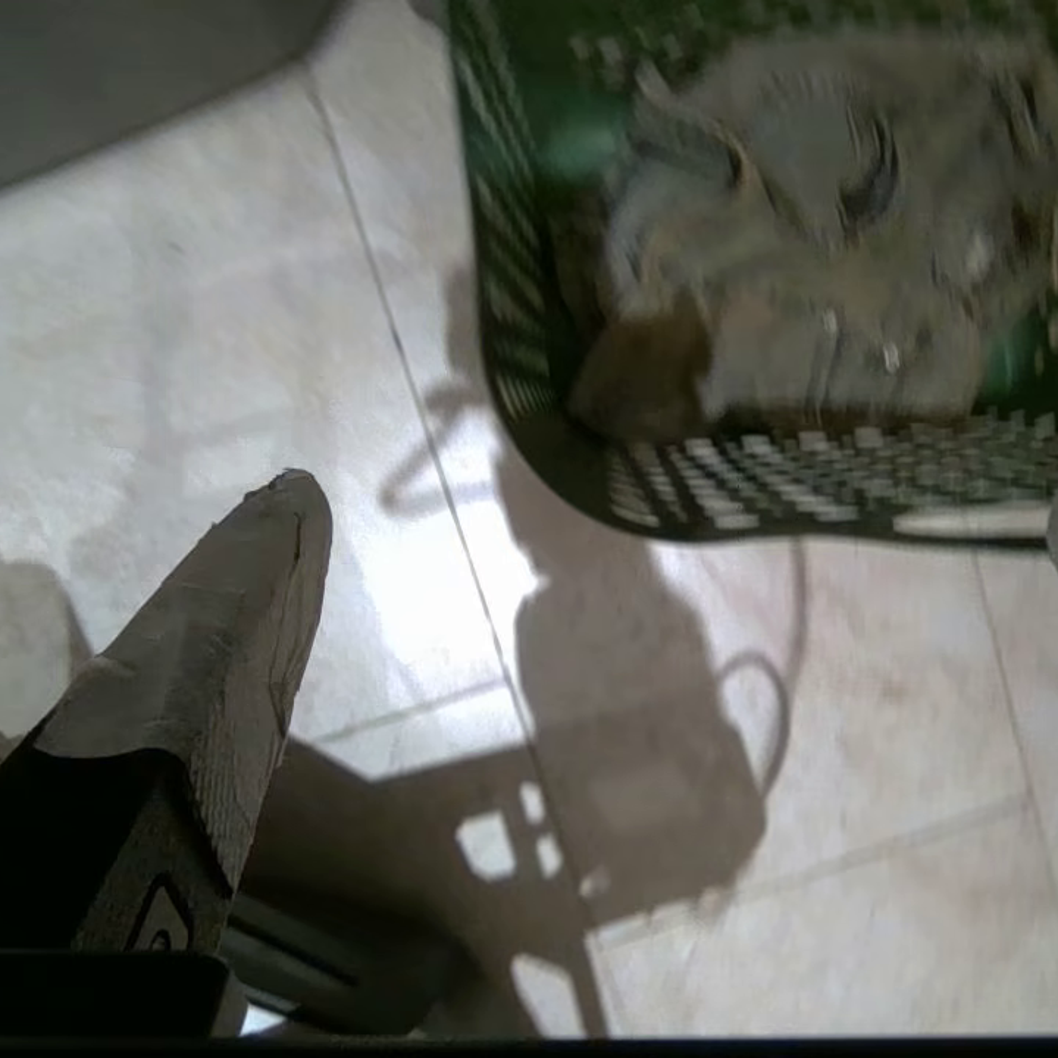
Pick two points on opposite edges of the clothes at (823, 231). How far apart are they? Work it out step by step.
Physical size ~ 27.1 cm
Endpoints: (601, 239), (1055, 223)
Apparent size = sqrt((1055 - 601)**2 + (239 - 223)**2) = 454 px
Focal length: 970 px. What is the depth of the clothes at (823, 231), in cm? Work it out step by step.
Depth = focal length * physical size / apparent size = 970 * 27.1 / 454 = 57.9 cm
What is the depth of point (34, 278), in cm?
58.8
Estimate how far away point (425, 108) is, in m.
0.59
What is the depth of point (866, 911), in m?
0.67
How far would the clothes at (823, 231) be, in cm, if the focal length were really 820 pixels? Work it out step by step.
Depth = focal length * physical size / apparent size = 820 * 27.1 / 454 = 48.9 cm
